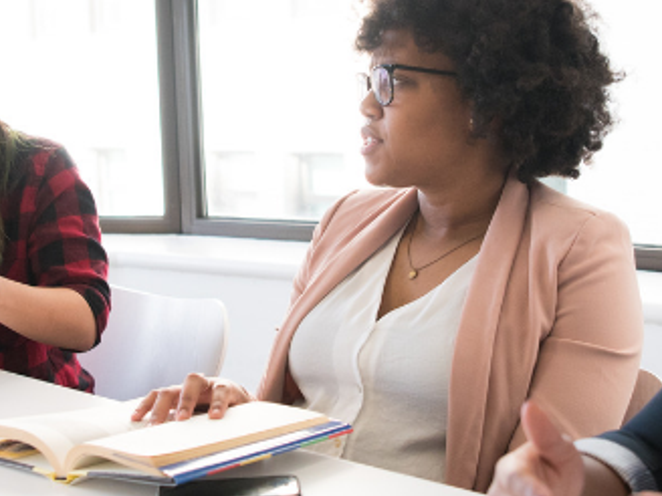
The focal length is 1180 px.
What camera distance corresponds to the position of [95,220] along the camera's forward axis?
240 centimetres

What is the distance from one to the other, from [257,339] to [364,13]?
164 centimetres

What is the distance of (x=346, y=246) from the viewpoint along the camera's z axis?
2.06m

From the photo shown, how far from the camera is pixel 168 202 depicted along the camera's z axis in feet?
14.1

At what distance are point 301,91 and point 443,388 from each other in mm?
2393

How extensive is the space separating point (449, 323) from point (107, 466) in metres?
0.62

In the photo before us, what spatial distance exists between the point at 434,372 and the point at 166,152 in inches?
104

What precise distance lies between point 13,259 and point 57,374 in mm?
245

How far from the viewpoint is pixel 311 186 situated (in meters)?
4.04

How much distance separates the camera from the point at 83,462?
143cm

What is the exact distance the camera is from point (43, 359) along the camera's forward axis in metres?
2.35

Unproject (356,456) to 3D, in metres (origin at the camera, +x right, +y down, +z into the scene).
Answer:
(0.04, 0.33, 1.85)

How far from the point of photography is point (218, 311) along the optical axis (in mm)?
2134

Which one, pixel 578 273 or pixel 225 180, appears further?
pixel 225 180

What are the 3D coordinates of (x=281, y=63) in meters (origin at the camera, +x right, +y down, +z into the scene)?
(-0.17, -0.64, 4.09)

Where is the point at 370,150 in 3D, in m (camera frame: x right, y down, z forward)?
(0.07, -0.17, 1.99)

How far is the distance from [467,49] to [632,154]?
53.2 inches

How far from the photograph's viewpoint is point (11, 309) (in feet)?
6.65

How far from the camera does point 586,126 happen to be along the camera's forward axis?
2.05 meters
